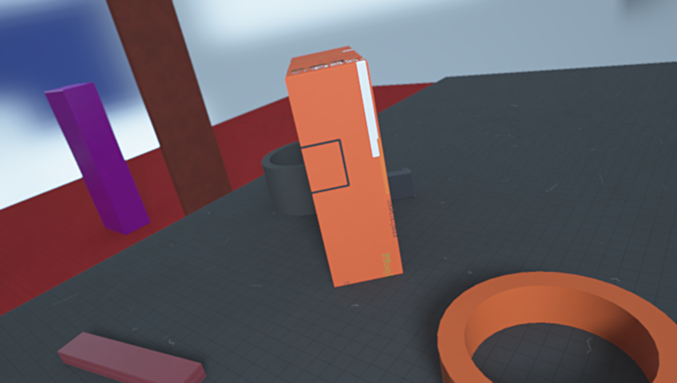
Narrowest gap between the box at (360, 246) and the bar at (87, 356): 10 cm
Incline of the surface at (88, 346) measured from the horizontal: 0°
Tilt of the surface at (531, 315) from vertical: 0°
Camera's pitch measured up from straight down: 68°
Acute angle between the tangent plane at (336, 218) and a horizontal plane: 90°
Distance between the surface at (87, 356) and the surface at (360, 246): 18 cm
